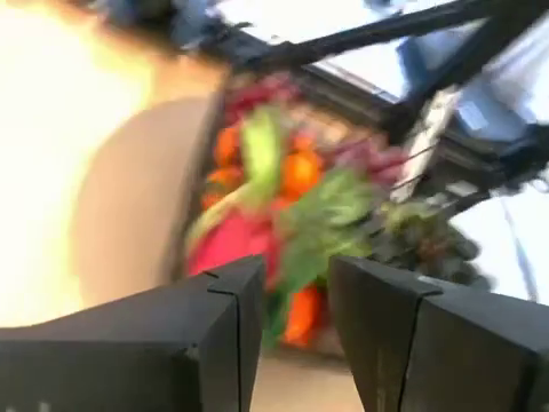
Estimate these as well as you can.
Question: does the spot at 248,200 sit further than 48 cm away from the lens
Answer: nope

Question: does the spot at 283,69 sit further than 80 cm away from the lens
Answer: nope

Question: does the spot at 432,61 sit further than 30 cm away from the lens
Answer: yep

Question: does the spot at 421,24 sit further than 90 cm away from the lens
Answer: nope

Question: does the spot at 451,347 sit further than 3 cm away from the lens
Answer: yep

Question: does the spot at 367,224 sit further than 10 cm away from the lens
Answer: yep

